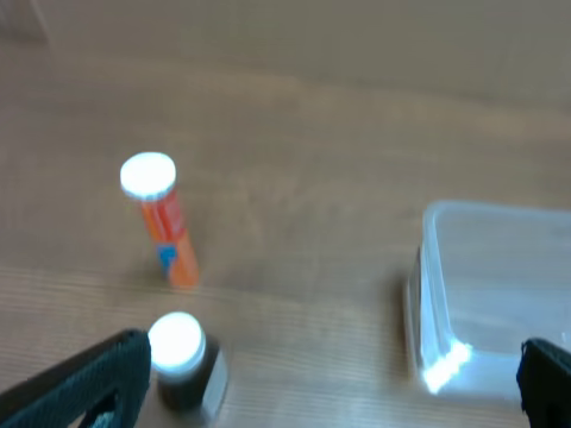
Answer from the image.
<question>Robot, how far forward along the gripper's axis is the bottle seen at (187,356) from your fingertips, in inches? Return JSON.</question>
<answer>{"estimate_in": 3.3}</answer>
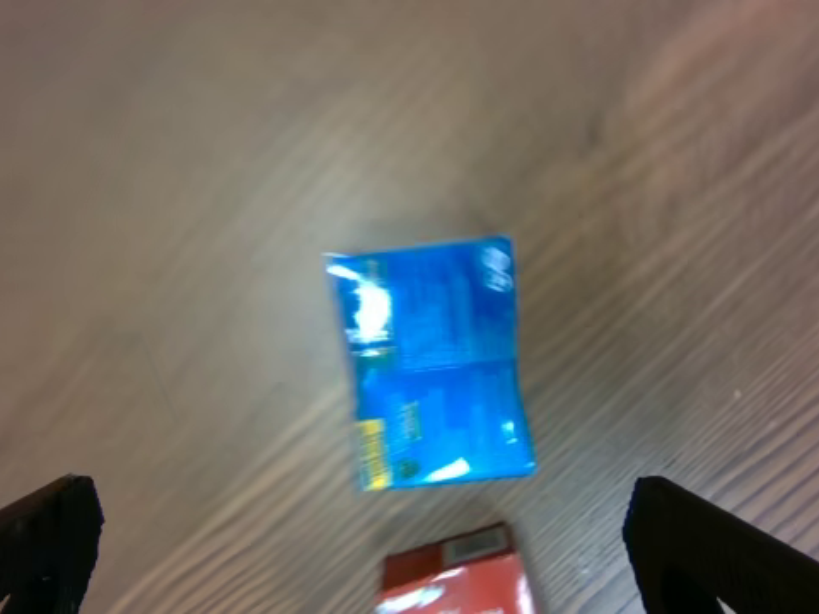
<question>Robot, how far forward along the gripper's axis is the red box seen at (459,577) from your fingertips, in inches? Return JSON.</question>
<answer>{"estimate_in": 4.4}</answer>
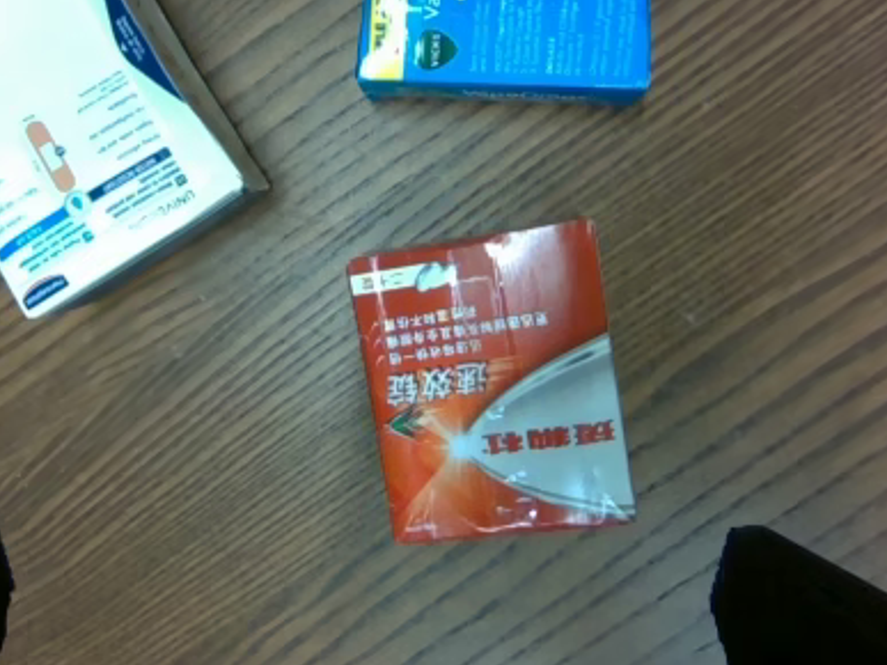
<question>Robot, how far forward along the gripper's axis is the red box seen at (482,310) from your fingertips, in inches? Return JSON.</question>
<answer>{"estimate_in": 4.7}</answer>
